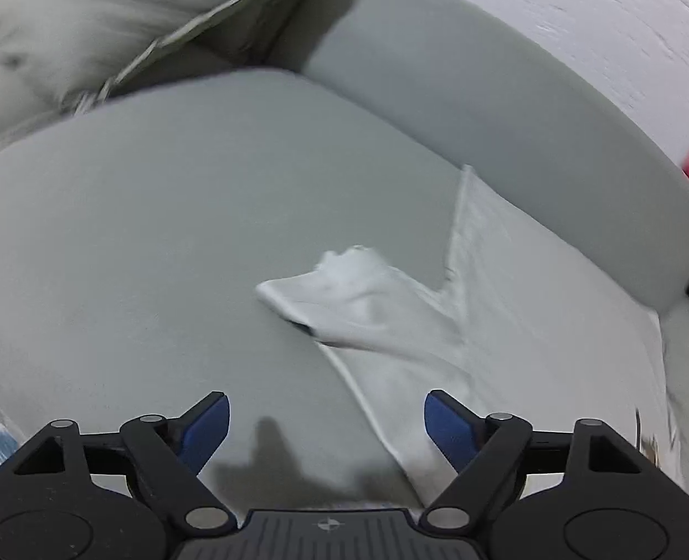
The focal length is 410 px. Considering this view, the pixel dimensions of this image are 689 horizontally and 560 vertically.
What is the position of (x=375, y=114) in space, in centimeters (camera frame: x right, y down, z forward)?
(5.0, -25.8, 61.1)

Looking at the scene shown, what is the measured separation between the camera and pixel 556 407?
1.111 ft

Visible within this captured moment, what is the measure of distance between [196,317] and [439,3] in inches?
24.69

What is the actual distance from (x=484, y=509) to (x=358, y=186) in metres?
0.405

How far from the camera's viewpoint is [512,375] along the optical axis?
339 mm

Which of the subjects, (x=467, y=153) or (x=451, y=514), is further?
(x=467, y=153)

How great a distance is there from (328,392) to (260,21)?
0.617 m

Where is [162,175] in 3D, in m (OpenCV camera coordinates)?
(-0.155, -0.091, 0.324)

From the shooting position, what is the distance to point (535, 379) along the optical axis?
35.3 cm

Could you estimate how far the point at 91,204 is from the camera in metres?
0.268

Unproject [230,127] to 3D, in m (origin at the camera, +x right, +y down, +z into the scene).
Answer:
(-0.123, -0.168, 0.422)

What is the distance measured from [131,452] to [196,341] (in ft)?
0.515

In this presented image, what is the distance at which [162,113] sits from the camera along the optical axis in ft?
1.292

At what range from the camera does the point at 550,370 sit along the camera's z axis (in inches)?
14.74

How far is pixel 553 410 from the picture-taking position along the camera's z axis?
33.3 centimetres

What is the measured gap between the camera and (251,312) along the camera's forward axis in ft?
0.857

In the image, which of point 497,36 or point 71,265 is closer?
point 71,265

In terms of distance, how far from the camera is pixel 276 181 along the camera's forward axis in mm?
385

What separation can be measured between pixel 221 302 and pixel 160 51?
14.44 inches

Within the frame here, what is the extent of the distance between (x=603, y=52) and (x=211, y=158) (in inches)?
27.59

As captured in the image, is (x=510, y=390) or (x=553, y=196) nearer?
(x=510, y=390)

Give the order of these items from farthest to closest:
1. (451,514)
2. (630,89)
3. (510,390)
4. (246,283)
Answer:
(630,89) > (510,390) > (246,283) > (451,514)

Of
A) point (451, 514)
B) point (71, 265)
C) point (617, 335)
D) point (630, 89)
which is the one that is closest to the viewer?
point (451, 514)
